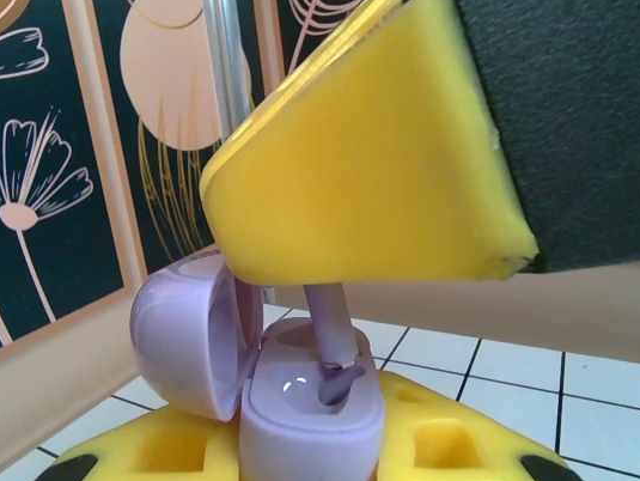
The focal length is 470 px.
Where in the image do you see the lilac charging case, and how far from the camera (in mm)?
[309,431], 59 mm

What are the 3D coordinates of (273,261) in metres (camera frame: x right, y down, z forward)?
(-0.006, 0.003, 0.061)

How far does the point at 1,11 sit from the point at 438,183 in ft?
1.987

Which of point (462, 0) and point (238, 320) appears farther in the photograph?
point (238, 320)

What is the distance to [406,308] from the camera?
30.54 inches

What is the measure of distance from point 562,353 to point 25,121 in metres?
0.700

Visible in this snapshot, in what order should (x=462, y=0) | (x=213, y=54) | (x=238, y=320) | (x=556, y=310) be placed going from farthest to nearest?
(x=213, y=54)
(x=556, y=310)
(x=238, y=320)
(x=462, y=0)

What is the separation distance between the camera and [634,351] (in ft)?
2.097

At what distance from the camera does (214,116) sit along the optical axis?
2.592 feet

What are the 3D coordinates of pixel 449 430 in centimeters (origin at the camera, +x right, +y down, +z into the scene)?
(1.9, 2.8, 7.1)

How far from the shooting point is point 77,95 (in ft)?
1.857

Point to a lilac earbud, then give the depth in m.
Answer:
(329, 341), 0.075 m

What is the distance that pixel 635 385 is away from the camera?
21.03 inches

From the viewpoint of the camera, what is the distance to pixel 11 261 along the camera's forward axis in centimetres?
51.0

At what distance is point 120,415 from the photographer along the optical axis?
0.556 m

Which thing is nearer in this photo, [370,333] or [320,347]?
[320,347]

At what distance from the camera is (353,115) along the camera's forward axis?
0.053 meters

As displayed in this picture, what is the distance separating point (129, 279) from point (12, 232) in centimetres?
17.6

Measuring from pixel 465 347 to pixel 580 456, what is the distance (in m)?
0.204
